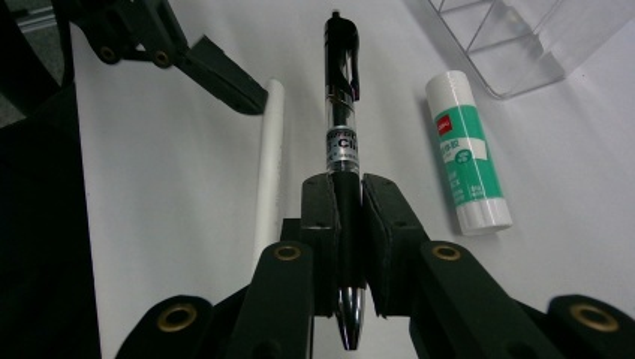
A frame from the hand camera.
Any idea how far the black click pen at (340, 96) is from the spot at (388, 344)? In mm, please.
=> 127
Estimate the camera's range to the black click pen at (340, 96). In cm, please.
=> 11.5
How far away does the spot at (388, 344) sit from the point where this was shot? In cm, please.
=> 16.5
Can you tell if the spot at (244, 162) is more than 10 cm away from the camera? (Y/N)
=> Y
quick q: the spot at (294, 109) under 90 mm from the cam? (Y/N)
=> N
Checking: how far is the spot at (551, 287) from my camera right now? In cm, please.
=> 17.4
